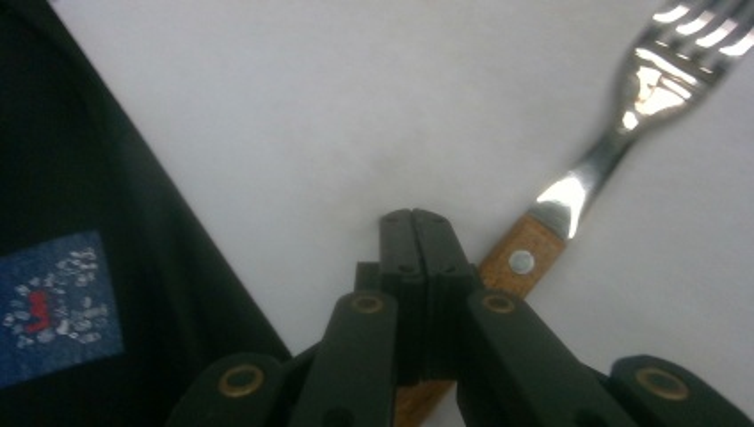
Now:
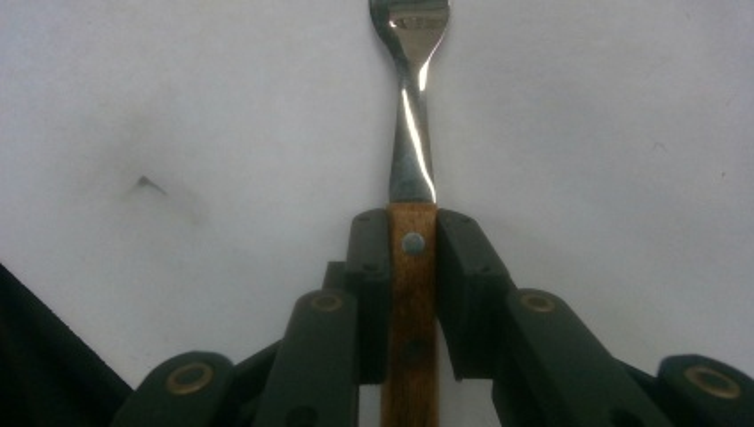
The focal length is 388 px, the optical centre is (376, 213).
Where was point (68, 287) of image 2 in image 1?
[296, 313]
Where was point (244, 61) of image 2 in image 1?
[498, 115]
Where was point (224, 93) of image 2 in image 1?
[475, 144]
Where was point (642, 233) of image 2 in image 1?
out of view
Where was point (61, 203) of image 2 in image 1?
[301, 231]
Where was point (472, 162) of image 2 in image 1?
[751, 252]
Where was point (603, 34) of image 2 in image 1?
out of view
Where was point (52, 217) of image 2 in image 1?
[291, 243]
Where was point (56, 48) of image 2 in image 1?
[317, 85]
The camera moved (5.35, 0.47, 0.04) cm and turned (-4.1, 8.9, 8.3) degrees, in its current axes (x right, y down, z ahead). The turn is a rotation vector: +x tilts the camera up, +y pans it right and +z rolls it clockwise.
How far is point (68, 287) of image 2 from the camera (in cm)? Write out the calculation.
In image 1: (296, 313)
Lens distortion: small
Without the rotation = (296, 313) rotated by (4.1, -8.9, -8.3) degrees = (247, 303)
Parallax in x = 247 - 68 = 179 px
Pixels from centre = 247 - 376 = -129 px
Depth = (focal length × move right - pixels from centre × move ahead) / parallax = (388 × 5.35 - (-129) × 0.04) / 179 = (2075.8 - (-5.16)) / 179 = 2080.96 / 179 = 11.6 cm
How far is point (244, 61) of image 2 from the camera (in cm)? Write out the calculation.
In image 1: (498, 115)
Lens distortion: small
Without the rotation = (498, 115) rotated by (4.1, -8.9, -8.3) degrees = (419, 76)
Parallax in x = 419 - 244 = 175 px
Pixels from centre = 419 - 376 = 43 px
Depth = (focal length × move right - pixels from centre × move ahead) / parallax = (388 × 5.35 - 43 × 0.04) / 175 = (2075.8 - 1.72) / 175 = 2074.08 / 175 = 11.9 cm
